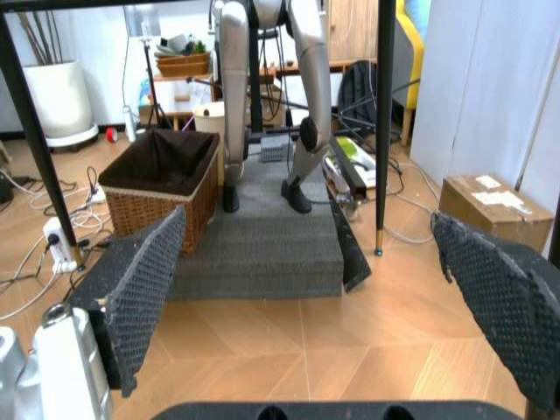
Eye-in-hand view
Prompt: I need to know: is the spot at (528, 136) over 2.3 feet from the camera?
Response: Yep.

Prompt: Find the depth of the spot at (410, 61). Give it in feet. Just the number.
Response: 6.0

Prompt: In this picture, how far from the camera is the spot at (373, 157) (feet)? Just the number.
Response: 6.3

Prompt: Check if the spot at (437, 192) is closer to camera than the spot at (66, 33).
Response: Yep.

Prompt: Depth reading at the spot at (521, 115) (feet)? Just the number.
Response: 3.5

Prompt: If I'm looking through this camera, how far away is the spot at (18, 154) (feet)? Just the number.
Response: 7.7

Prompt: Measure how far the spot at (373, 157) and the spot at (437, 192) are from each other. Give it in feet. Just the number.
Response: 1.6

